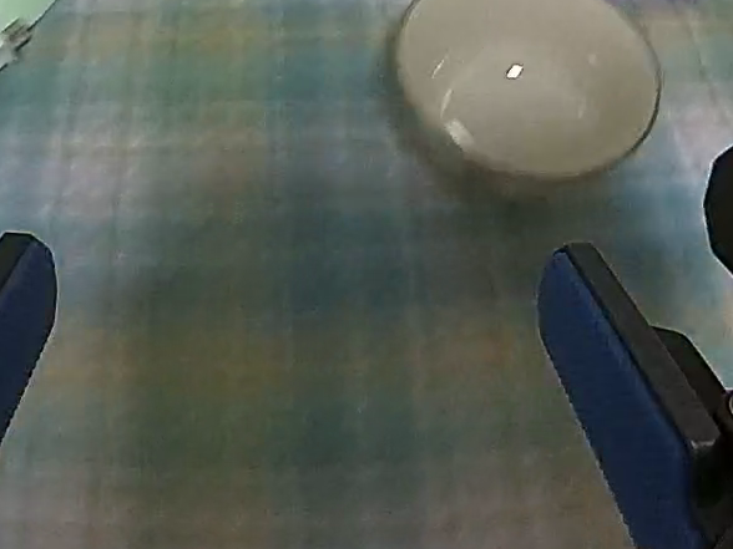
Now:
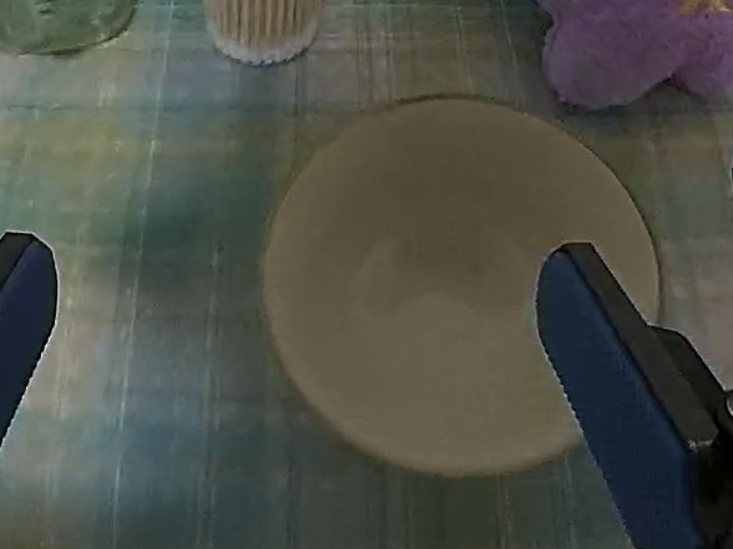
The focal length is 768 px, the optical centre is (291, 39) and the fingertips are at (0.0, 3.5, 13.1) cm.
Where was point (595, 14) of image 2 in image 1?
out of view
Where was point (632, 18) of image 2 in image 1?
out of view
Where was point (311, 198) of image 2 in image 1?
[411, 49]
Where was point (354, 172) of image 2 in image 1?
[448, 13]
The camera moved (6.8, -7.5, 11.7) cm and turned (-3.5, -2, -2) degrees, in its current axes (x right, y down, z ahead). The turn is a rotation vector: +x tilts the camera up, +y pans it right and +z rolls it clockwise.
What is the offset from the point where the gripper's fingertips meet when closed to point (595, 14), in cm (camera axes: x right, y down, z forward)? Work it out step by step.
Same point in image 1: out of view, so can't triangulate
Depth by eye: about 30.6 cm
Right of the camera: about 12.8 cm
Down from the camera: about -1.1 cm
From the fingertips = (right, down, depth) - fingertips = (12.8, -1.1, 30.6) - (0.0, 3.5, 13.1) = (12.8, -4.6, 17.5) cm
Between the fingers? no
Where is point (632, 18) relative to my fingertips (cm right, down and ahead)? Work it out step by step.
Same point in image 1: out of view, so can't triangulate
Depth by eye: about 29.6 cm
Right of the camera: about 14.1 cm
Down from the camera: about -0.9 cm
From the fingertips = (right, down, depth) - fingertips = (14.1, -0.9, 29.6) - (0.0, 3.5, 13.1) = (14.1, -4.4, 16.5) cm
Between the fingers? no
